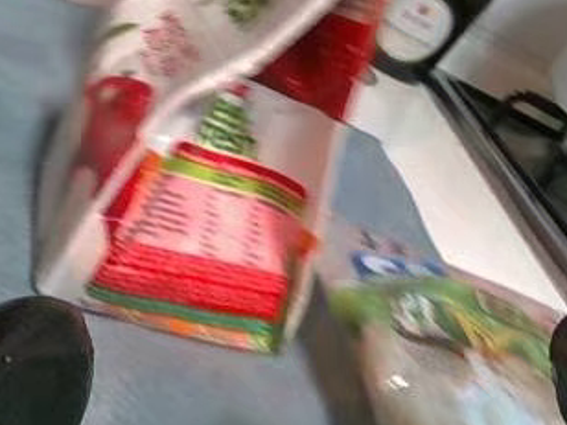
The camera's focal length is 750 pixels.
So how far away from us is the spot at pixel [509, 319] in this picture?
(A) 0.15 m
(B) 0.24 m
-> B
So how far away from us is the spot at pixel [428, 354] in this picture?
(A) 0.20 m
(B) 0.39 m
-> A
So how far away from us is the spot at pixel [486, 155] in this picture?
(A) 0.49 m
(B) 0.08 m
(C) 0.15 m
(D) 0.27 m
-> A
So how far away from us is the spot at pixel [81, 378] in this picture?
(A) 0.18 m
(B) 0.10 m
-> B
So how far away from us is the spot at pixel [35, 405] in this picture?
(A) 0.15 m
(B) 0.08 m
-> B
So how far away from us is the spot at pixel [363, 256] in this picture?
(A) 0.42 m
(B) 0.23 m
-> B
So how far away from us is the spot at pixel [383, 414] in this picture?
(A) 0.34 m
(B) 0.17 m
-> B
